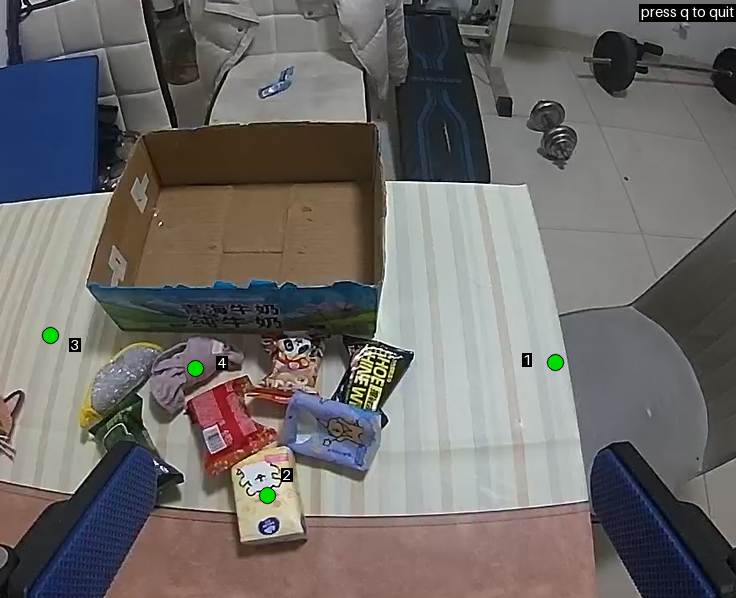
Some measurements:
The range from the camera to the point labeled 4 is 54.3 cm.
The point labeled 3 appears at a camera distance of 58.9 cm.
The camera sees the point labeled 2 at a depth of 46.5 cm.
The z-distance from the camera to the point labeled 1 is 59.0 cm.
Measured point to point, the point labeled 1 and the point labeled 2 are 35.8 cm apart.
